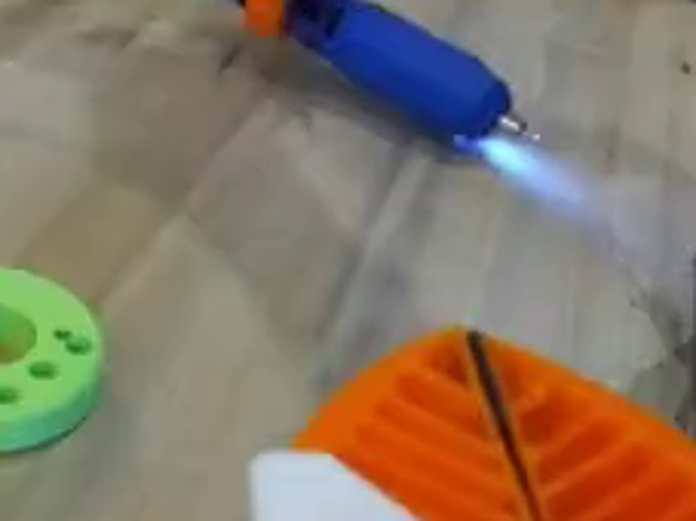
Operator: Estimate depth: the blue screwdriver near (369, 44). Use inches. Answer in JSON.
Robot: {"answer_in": 25.2}
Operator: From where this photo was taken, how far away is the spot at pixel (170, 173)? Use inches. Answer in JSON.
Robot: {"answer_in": 21.8}
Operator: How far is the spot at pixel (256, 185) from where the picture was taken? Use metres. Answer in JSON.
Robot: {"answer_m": 0.560}
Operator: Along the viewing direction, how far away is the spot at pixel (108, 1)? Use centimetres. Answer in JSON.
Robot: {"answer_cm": 71.5}
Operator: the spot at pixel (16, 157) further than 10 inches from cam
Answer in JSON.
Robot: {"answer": true}
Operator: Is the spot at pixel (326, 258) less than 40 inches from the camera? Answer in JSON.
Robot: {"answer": true}
